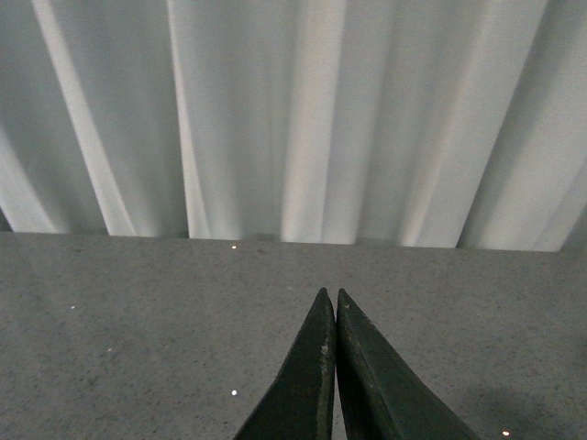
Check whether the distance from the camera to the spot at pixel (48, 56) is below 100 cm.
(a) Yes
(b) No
(a) Yes
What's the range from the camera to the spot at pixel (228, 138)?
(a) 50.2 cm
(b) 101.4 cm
(a) 50.2 cm
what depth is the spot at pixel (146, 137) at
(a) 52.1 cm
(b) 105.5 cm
(a) 52.1 cm
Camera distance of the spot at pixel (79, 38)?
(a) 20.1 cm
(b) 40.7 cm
(b) 40.7 cm
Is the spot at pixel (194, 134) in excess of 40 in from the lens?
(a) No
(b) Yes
(a) No
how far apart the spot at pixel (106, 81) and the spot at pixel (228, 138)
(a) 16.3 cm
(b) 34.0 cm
(a) 16.3 cm
